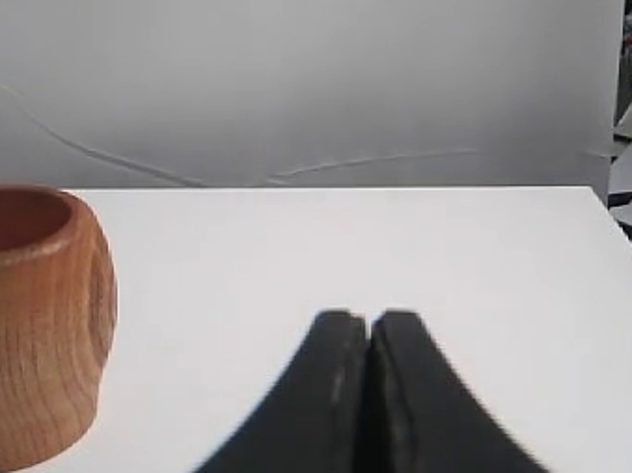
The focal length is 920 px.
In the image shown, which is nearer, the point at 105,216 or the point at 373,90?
the point at 105,216

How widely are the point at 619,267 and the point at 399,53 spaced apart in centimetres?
27.8

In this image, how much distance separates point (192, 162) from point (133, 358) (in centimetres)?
33.8

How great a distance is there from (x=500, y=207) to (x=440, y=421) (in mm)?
626

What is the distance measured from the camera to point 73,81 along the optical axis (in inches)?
31.15

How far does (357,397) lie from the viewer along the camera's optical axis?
0.309 feet

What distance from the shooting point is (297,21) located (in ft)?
2.521

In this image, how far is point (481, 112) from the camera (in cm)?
79.7

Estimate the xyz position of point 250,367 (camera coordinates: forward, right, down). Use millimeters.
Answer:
(509, -35, 71)

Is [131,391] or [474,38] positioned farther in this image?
[474,38]

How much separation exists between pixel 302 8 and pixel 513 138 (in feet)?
0.718

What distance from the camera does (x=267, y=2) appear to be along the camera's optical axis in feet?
2.499

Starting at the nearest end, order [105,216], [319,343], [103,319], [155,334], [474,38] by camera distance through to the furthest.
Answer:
[319,343] < [103,319] < [155,334] < [105,216] < [474,38]

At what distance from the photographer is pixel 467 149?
32.05 inches

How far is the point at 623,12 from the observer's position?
751 millimetres

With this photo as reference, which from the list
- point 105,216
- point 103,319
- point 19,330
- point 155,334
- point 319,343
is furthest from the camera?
point 105,216

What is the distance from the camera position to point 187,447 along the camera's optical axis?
450 mm

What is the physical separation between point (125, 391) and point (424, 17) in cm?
42.5

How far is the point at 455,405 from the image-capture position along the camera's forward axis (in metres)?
0.091

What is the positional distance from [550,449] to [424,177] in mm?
413

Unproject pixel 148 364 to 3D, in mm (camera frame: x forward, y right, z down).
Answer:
(512, -91, 69)

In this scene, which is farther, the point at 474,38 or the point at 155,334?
the point at 474,38

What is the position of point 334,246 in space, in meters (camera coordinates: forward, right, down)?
(0.638, 0.013, 0.007)
